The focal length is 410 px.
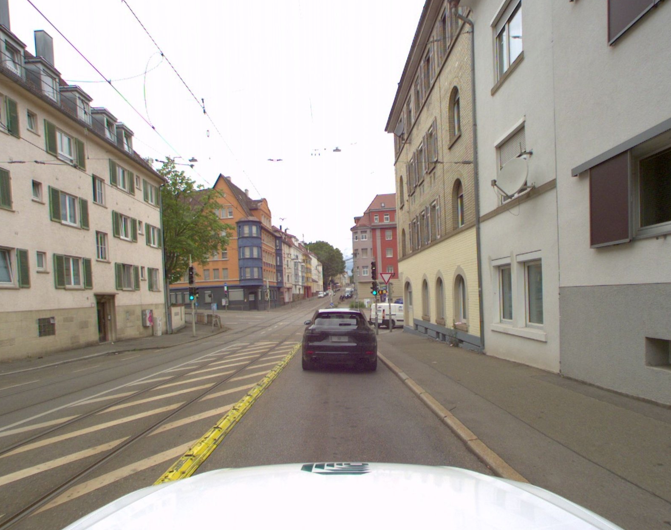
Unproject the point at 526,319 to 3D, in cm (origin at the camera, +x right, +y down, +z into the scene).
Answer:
(454, 130, 978)

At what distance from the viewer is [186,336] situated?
2543 centimetres

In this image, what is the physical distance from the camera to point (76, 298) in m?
19.3

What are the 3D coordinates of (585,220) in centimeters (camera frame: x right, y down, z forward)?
(417, -70, 705)

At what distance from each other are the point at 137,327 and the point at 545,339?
23556mm

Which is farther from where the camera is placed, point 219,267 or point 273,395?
point 219,267

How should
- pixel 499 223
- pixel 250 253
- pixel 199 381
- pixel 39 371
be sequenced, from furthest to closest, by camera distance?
pixel 250 253 > pixel 39 371 > pixel 499 223 > pixel 199 381

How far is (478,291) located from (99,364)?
12590 mm

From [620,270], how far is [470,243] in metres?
7.01

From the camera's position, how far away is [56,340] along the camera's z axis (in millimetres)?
17498

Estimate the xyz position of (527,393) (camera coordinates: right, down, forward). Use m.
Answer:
(3.15, 2.09, 6.63)

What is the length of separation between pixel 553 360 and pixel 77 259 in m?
20.7

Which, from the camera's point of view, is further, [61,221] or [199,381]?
[61,221]

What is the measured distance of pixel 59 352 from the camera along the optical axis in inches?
670

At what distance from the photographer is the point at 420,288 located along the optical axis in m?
20.7

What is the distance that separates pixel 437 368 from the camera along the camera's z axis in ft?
32.3

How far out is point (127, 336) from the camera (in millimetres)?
23680

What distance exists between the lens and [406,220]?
24.1m

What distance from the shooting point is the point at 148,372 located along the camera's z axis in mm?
10915

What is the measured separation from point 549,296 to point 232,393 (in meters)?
6.59

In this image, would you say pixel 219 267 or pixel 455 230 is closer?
pixel 455 230

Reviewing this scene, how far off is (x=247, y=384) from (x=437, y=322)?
1064 cm

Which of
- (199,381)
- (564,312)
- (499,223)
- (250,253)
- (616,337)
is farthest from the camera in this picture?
(250,253)
